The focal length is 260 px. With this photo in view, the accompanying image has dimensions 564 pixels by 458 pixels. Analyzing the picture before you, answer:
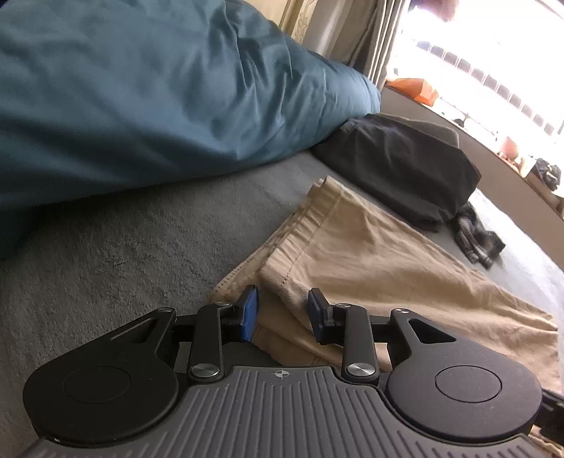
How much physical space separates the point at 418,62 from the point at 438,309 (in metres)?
2.183

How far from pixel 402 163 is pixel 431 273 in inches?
9.59

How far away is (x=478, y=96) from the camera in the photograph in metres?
1.425

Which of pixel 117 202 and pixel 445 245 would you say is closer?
pixel 117 202

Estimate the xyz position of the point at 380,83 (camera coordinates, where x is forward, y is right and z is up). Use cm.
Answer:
(124.5, 54.8, 83.6)

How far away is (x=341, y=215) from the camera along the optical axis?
0.241 m

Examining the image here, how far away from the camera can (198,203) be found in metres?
0.249

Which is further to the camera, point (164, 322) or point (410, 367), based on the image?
point (164, 322)

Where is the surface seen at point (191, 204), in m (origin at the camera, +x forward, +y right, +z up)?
(0.245, -0.087, 0.028)

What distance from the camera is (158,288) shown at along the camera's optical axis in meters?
0.172

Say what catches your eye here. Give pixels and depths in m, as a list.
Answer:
- beige garment (370,261): 0.216 m

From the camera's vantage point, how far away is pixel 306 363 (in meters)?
0.144

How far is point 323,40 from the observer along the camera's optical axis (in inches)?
45.63

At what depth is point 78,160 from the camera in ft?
0.430

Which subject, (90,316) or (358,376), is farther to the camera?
(90,316)

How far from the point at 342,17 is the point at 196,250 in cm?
153.6

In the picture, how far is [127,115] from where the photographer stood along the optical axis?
145 millimetres

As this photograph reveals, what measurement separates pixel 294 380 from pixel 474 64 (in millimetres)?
2366
